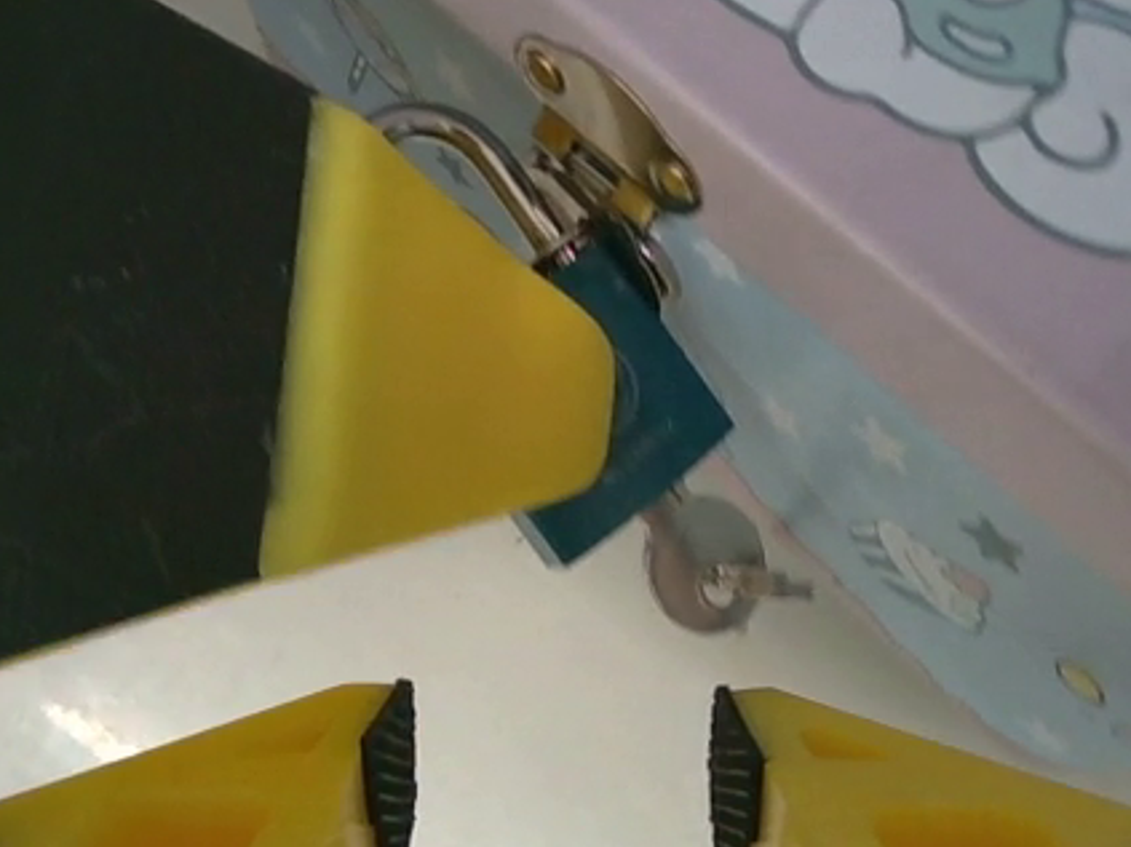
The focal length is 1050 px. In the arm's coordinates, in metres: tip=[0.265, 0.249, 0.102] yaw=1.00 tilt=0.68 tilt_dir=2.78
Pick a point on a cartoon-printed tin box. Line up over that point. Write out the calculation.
Cartoon-printed tin box: pixel (955, 68)
Where the gripper would land: (646, 660)
Offset right in the image: about 0.035 m
Offset up in the image: about 0.056 m
Image right, in the arm's axes = (cos(yaw), sin(yaw)) = (cos(1.00), sin(1.00)) = (0.540, 0.841)
Image up, in the arm's axes = (-sin(yaw), cos(yaw)) = (-0.841, 0.540)
Move = offset right * image right + offset up * image up = 0.035 * (0.540, 0.841) + 0.056 * (-0.841, 0.540) = (-0.028, 0.060) m
Target = tip + move = (0.265, 0.249) + (-0.028, 0.060) = (0.237, 0.309) m
Length of the move = sqrt((-0.028)^2 + 0.060^2) = 0.066 m
Already lined up (within 0.02 m)? 0.066 >= 0.02, so no
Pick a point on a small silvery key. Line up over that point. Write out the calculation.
Small silvery key: pixel (707, 581)
Where the gripper would land: (646, 660)
Offset right in the image: about 0.010 m
Offset up in the image: about 0.014 m
Image right, in the arm's axes = (cos(yaw), sin(yaw)) = (cos(1.00), sin(1.00)) = (0.540, 0.841)
Image up, in the arm's axes = (-sin(yaw), cos(yaw)) = (-0.841, 0.540)
Move = offset right * image right + offset up * image up = 0.010 * (0.540, 0.841) + 0.014 * (-0.841, 0.540) = (-0.006, 0.016) m
Target = tip + move = (0.265, 0.249) + (-0.006, 0.016) = (0.259, 0.265) m
Length of the move = sqrt((-0.006)^2 + 0.016^2) = 0.017 m
Already lined up (within 0.02 m)? 0.017 < 0.02, so yes
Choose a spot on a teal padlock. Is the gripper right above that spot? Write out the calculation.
Teal padlock: pixel (653, 420)
Where the gripper would land: (646, 660)
Offset right in the image: about 0.008 m
Offset up in the image: about 0.030 m
Image right, in the arm's axes = (cos(yaw), sin(yaw)) = (cos(1.00), sin(1.00)) = (0.540, 0.841)
Image up, in the arm's axes = (-sin(yaw), cos(yaw)) = (-0.841, 0.540)
Move = offset right * image right + offset up * image up = 0.008 * (0.540, 0.841) + 0.030 * (-0.841, 0.540) = (-0.021, 0.023) m
Target = tip + move = (0.265, 0.249) + (-0.021, 0.023) = (0.244, 0.272) m
Length of the move = sqrt((-0.021)^2 + 0.023^2) = 0.031 m
Lined up (within 0.02 m)? 0.031 >= 0.02, so no
